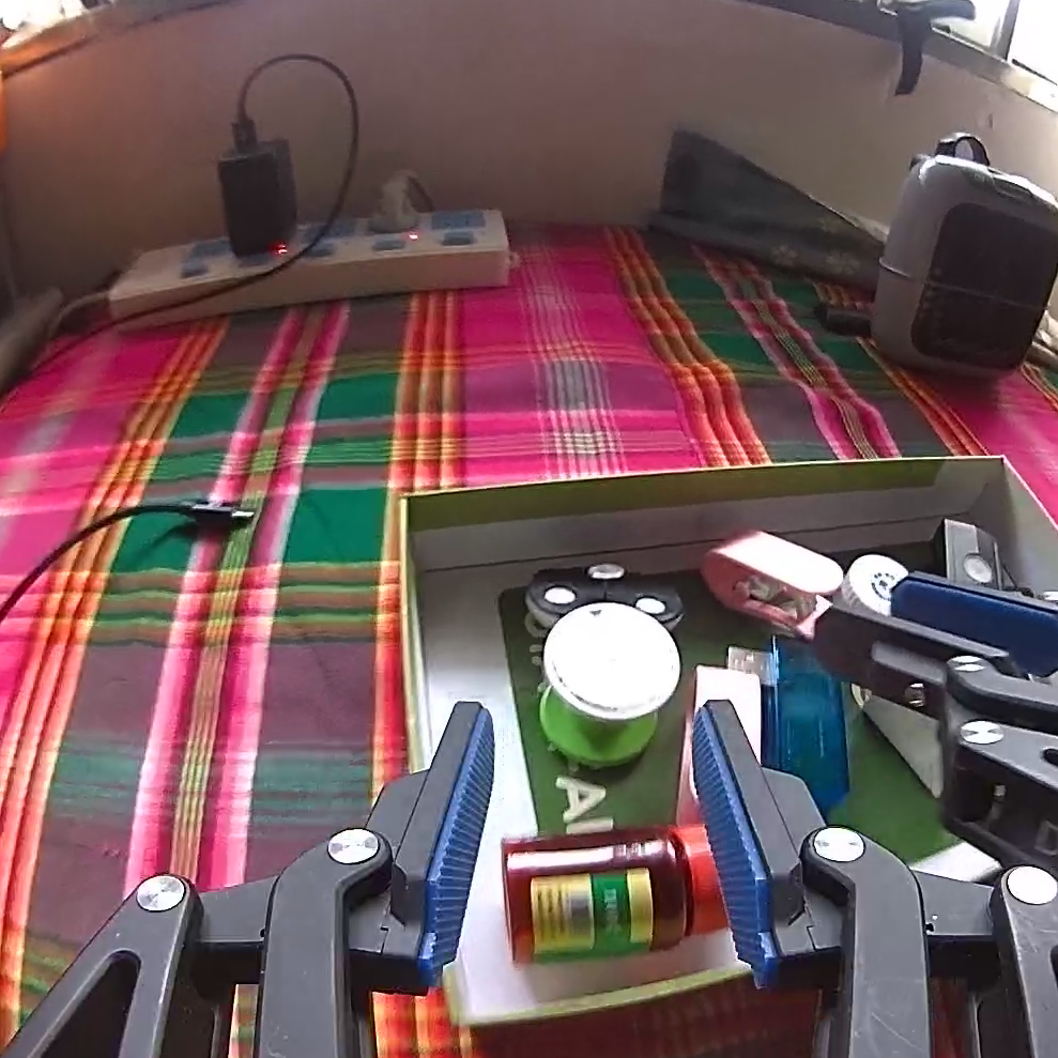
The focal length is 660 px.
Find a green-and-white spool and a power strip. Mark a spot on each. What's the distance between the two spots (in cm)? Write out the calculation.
Green-and-white spool: at (610, 660), depth ≈ 16.2 cm
Power strip: at (456, 249), depth ≈ 34.7 cm
Difference across the image ≈ 21.6 cm
Depth difference = 34.7 − 16.2 = 18.5 cm
Distance = √(difference across the image² + depth difference²) = √(21.6² + 18.5²) = 28.4 cm
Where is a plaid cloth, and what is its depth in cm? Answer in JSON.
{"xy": [194, 708], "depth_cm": 17.3}
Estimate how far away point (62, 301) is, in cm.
36.8
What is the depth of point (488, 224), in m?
0.374
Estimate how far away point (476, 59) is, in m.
0.348
